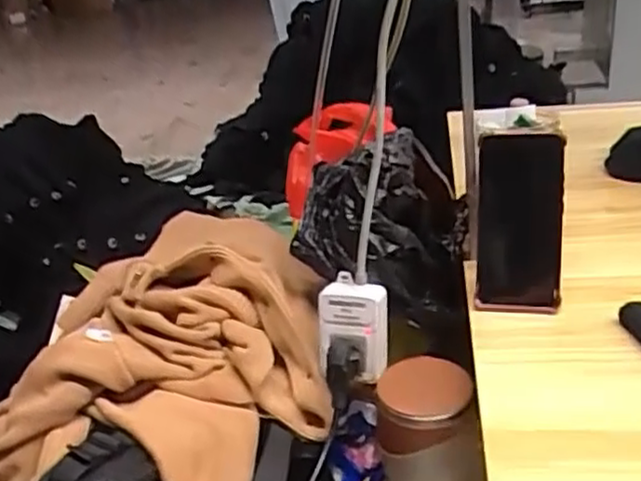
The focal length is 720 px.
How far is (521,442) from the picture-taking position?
0.520 metres

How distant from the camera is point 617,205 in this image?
84.1 centimetres

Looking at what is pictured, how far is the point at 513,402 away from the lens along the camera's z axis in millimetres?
562

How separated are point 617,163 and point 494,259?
0.319 meters

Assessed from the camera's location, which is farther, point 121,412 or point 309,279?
point 309,279

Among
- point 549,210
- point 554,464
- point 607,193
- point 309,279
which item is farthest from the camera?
point 549,210

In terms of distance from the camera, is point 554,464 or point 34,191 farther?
point 34,191

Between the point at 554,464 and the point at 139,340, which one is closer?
the point at 554,464

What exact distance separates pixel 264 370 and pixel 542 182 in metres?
0.482

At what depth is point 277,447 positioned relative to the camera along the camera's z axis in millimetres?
693

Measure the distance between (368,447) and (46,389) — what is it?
12.41 inches

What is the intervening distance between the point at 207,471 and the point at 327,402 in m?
0.127

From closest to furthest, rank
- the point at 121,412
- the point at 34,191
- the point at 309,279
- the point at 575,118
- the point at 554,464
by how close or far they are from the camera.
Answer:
the point at 554,464 < the point at 121,412 < the point at 309,279 < the point at 575,118 < the point at 34,191

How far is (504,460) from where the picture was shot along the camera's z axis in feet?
1.655

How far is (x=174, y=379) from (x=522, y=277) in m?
0.693

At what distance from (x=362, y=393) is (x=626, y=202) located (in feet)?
1.283

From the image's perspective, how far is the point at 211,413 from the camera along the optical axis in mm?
641

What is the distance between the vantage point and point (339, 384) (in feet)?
2.107

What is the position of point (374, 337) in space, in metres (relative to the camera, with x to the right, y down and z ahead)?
(0.050, 0.089, 0.665)

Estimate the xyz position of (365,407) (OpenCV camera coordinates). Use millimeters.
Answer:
(48, 178, 768)

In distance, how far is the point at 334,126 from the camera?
1.009 m

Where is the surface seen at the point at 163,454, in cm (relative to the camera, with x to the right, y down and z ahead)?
(-13.3, 18.1, 61.1)

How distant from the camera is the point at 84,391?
2.171 ft
